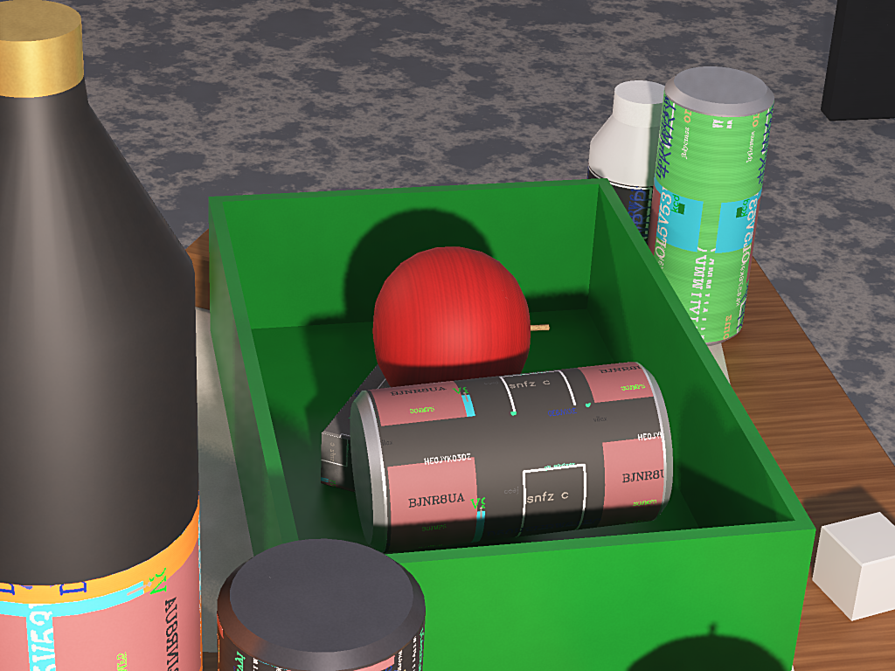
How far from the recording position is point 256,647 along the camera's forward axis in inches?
24.25

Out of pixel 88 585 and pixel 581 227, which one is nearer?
pixel 88 585

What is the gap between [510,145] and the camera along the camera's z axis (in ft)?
10.12

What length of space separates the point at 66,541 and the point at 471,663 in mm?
230

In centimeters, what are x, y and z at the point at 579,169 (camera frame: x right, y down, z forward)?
(19.7, -24.8, 302.1)

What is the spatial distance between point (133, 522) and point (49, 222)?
95mm

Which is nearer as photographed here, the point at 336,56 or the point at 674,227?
the point at 674,227

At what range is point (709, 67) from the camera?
989 mm

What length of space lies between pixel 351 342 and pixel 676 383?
183 millimetres

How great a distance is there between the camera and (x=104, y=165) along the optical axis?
1.811 ft

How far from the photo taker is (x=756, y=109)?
37.62 inches

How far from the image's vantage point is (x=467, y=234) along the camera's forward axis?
1.01 metres

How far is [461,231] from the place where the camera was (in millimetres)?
1004

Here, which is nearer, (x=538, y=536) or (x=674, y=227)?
(x=538, y=536)

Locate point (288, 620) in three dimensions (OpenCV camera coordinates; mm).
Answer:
(-49, 88, 624)

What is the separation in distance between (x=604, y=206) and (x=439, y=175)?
1.99 meters

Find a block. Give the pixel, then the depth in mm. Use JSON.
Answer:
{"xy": [857, 565], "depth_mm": 821}

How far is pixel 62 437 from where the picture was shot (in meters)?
0.56
